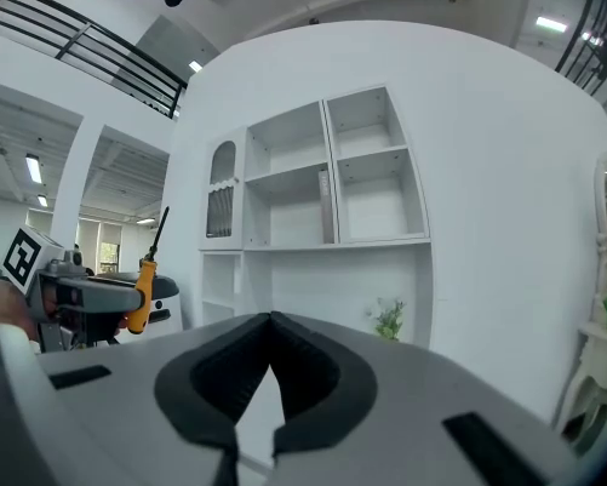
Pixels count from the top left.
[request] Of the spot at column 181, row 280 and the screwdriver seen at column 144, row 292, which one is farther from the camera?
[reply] the spot at column 181, row 280
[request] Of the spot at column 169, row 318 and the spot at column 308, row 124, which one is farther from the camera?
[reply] the spot at column 169, row 318
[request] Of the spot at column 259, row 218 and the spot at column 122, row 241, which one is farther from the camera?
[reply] the spot at column 122, row 241
